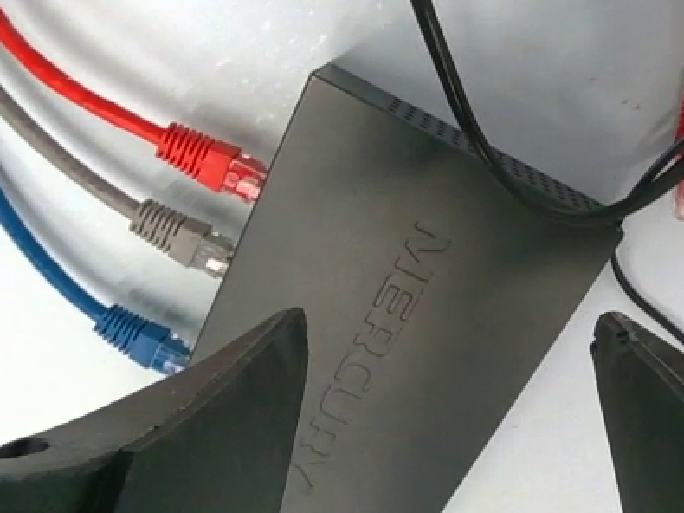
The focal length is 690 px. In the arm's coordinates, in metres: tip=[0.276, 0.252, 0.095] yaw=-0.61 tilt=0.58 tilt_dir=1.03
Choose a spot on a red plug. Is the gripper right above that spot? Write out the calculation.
Red plug: pixel (213, 163)
Where the gripper would land: (454, 238)
Gap right in the image ≈ -0.074 m
Gap up in the image ≈ 0.023 m
Image right, in the arm's axes = (cos(yaw), sin(yaw)) = (cos(-0.61), sin(-0.61)) = (0.820, -0.573)
Image up, in the arm's axes = (-sin(yaw), cos(yaw)) = (0.573, 0.820)
Move = gap right × image right + gap up × image up = -0.074 × (0.820, -0.573) + 0.023 × (0.573, 0.820) = (-0.048, 0.061) m
Target = tip + move = (0.276, 0.252) + (-0.048, 0.061) = (0.228, 0.313) m
Length of the move = √((-0.048)² + 0.061²) = 0.078 m
Lined up (within 0.02 m)? 0.078 ≥ 0.02, so no
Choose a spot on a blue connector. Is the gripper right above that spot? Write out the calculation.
Blue connector: pixel (148, 342)
Where the gripper would land: (454, 238)
Gap right in the image ≈ -0.105 m
Gap up in the image ≈ -0.039 m
Image right, in the arm's axes = (cos(yaw), sin(yaw)) = (cos(-0.61), sin(-0.61)) = (0.820, -0.573)
Image up, in the arm's axes = (-sin(yaw), cos(yaw)) = (0.573, 0.820)
Move = gap right × image right + gap up × image up = -0.105 × (0.820, -0.573) + (-0.039) × (0.573, 0.820) = (-0.108, 0.028) m
Target = tip + move = (0.276, 0.252) + (-0.108, 0.028) = (0.168, 0.280) m
Length of the move = √((-0.108)² + 0.028²) = 0.112 m
Lined up (within 0.02 m)? 0.112 ≥ 0.02, so no
